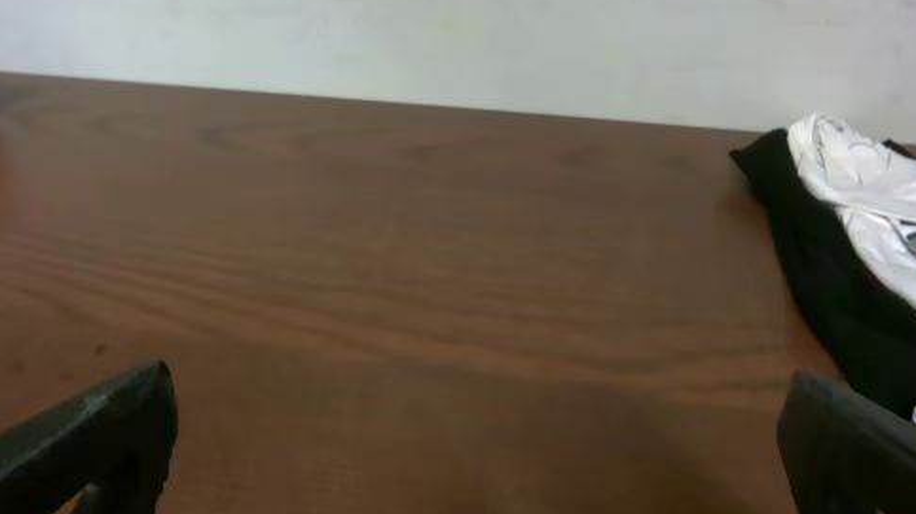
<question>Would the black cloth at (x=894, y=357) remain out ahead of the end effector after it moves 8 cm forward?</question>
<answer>Yes.</answer>
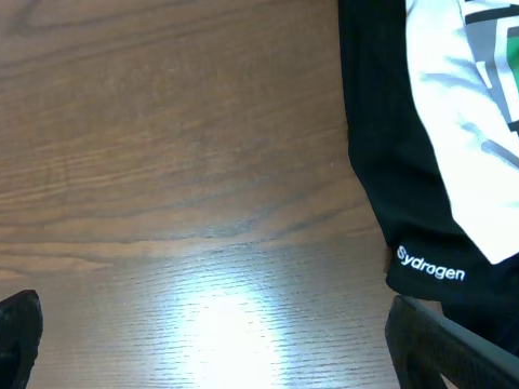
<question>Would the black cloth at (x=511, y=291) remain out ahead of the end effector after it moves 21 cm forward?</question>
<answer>No.</answer>
